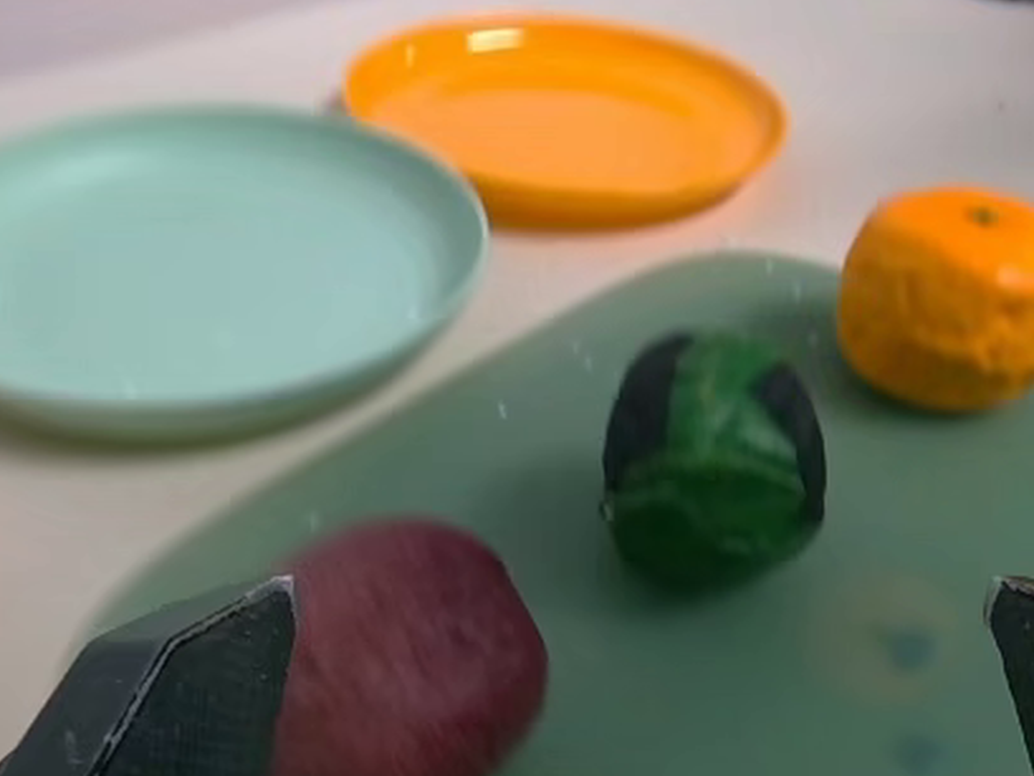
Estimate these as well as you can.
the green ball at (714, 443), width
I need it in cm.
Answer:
4.9 cm
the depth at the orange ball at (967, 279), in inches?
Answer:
10.7 in
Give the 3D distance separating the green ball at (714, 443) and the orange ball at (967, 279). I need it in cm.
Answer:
11.3 cm
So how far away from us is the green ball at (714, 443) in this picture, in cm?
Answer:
21.1 cm
